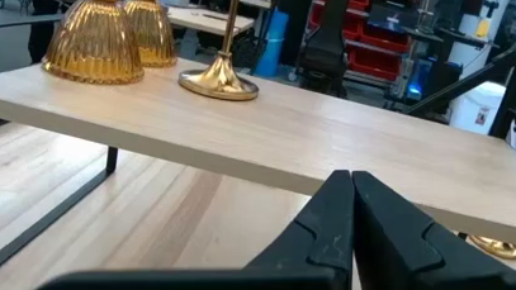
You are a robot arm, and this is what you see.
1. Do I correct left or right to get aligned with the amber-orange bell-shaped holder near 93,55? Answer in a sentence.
For alignment with the amber-orange bell-shaped holder near 93,55, the direction of travel is left.
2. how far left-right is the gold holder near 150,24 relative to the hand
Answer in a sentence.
In the left-right direction, the gold holder near 150,24 is displaced from the claw by 15.4 cm to the left.
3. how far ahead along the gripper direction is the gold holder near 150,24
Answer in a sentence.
The remaining forward travel before the fingers are even with the gold holder near 150,24 is 26.6 cm.
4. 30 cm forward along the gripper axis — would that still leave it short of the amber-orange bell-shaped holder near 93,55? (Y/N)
N.
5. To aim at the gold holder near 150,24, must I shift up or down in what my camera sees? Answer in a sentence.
Aiming the end effector at the gold holder near 150,24 requires, in the camera image, a move up.
